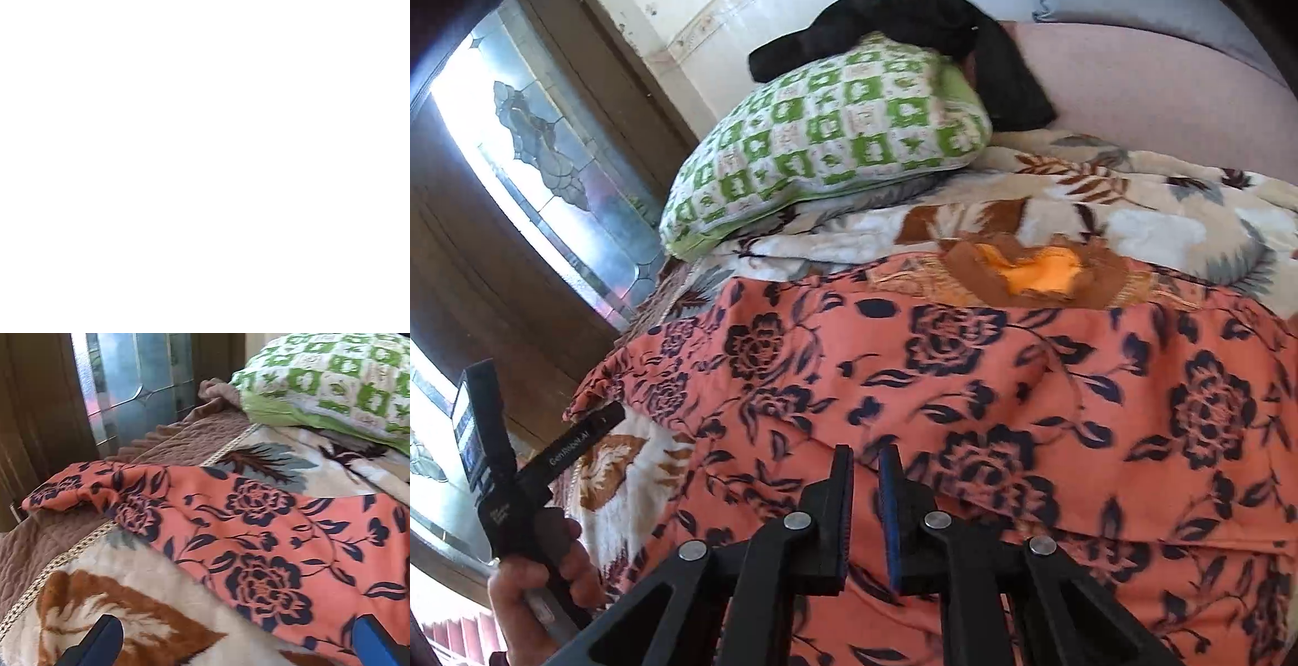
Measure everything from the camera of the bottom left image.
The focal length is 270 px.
> The green-and-white pillow at (x=391, y=403) — depth? Measure in cm. Roughly is fine. Reply in plain English.
Seen from the camera, the green-and-white pillow at (x=391, y=403) lies at a depth of 27 cm.
> Measure how far the green-and-white pillow at (x=391, y=403) and the brown quilted spread at (x=17, y=571) are from each other. Measure in cm. Roughly is fine. Reply in plain English.
The straight-line distance between the green-and-white pillow at (x=391, y=403) and the brown quilted spread at (x=17, y=571) is 47 cm.
> How far away does the brown quilted spread at (x=17, y=571) sit from the point where this was shot? Measure in cm. Roughly is fine. Reply in plain English.
Along the camera's viewing axis, the brown quilted spread at (x=17, y=571) is 22 cm out.
> How far off is the salmon-orange garment at (x=259, y=534) from whoever took this picture? Measure in cm. Roughly is fine. Reply in plain English.
The salmon-orange garment at (x=259, y=534) is at a depth of 24 cm.
> Say the depth of the surface at (x=273, y=424). Measure in cm. Roughly is fine. Reply in plain English.
The estimated depth of the surface at (x=273, y=424) from the camera is 40 cm.
> Where along the depth axis is the surface at (x=107, y=587), counting from the camera? Measure in cm. Roughly is fine. Reply in plain English.
The surface at (x=107, y=587) is at a depth of 20 cm.
> Where along the depth axis is the surface at (x=208, y=469), counting from the camera? Measure in cm. Roughly is fine. Reply in plain English.
Looking through the camera, the surface at (x=208, y=469) is about 30 cm away.
> Say whether the surface at (x=20, y=561) is located less than 10 cm from the camera that shot this. (Y/N)
N
